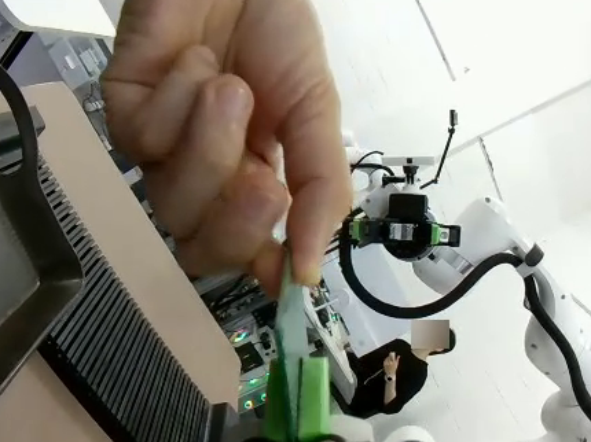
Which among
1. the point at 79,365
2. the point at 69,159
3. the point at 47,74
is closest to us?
the point at 79,365

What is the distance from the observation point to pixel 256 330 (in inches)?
104.39

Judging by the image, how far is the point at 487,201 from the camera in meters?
0.778

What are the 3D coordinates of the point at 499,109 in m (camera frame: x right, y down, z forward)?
(1.845, -1.032, 4.189)

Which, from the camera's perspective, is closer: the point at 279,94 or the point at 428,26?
the point at 279,94

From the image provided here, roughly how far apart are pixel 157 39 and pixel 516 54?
458.0 centimetres

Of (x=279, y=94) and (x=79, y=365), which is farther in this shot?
(x=79, y=365)

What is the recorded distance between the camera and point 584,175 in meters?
4.462

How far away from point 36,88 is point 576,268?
453.7 centimetres

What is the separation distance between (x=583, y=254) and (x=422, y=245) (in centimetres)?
430.5

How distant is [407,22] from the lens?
153.19 inches

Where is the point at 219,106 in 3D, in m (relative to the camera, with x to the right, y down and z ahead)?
(-0.024, -0.037, 0.156)

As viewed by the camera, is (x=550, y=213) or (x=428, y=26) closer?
(x=428, y=26)

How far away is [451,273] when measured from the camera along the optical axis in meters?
0.754

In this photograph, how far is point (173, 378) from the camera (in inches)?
22.84

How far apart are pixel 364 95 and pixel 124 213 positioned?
143.28 inches

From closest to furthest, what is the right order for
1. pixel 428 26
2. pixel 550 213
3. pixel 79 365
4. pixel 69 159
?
pixel 79 365 → pixel 69 159 → pixel 428 26 → pixel 550 213

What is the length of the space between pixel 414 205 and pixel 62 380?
19.34 inches

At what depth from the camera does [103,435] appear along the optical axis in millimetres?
422

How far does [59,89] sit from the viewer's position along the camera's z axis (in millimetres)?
688

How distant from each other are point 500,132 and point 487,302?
155.3 cm

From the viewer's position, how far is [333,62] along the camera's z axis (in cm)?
398.1

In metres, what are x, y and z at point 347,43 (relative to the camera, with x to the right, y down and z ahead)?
(0.426, -1.473, 3.929)
